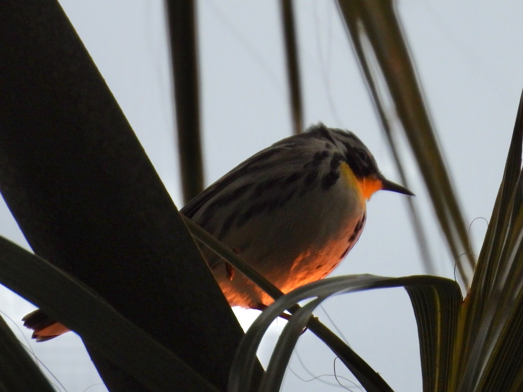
Determine whether the small bird seen at (x=282, y=214) is narrower than 2cm.
=> no
What depth would a depth sensor at the camera report for the small bird seen at (x=282, y=214)? (in centimeters) Round it.
=> 30cm
